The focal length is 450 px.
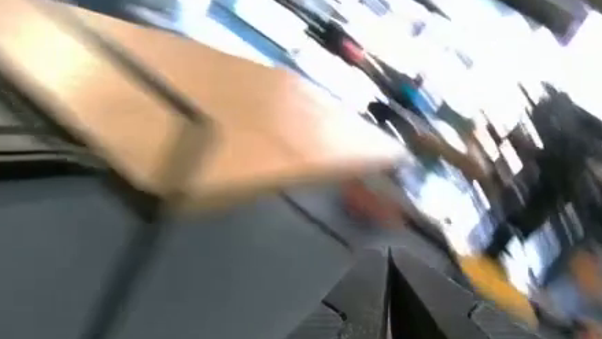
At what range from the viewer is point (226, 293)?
0.387m

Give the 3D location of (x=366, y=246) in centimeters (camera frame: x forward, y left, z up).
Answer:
(62.0, -9.4, -10.9)

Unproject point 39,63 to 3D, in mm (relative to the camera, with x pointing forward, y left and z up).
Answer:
(212, 116, 47)

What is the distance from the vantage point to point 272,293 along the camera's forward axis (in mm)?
419

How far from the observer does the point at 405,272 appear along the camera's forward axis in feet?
0.281

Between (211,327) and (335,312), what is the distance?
0.299 metres

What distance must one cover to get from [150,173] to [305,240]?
38.3 centimetres

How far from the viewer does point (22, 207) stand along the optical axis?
355mm

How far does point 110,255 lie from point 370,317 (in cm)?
33.4

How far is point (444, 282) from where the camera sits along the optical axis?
8.1cm

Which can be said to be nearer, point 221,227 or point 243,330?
point 243,330

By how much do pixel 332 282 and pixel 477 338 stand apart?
0.446 m

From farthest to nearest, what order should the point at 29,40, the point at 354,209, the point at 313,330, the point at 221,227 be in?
the point at 354,209 → the point at 221,227 → the point at 29,40 → the point at 313,330

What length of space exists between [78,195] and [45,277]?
0.110m

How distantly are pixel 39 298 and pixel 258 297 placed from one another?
172 mm

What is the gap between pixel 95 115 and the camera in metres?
0.198

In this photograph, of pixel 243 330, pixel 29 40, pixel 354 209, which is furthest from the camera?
pixel 354 209

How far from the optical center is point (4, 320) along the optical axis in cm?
26.6

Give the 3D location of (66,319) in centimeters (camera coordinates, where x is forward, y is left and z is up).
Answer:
(28.7, 14.6, -9.4)

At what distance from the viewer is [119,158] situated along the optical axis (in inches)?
7.09

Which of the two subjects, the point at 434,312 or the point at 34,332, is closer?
the point at 434,312

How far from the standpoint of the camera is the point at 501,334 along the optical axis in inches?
2.34

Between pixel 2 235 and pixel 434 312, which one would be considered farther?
pixel 2 235
